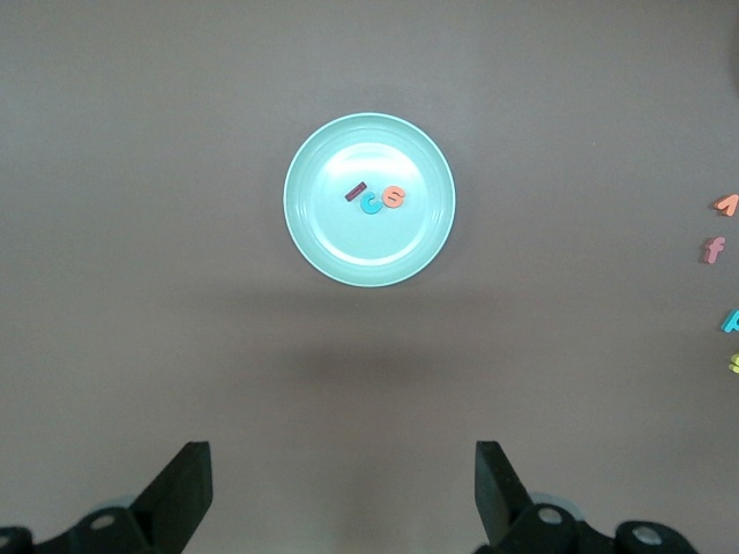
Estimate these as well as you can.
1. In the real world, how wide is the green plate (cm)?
19.7 cm.
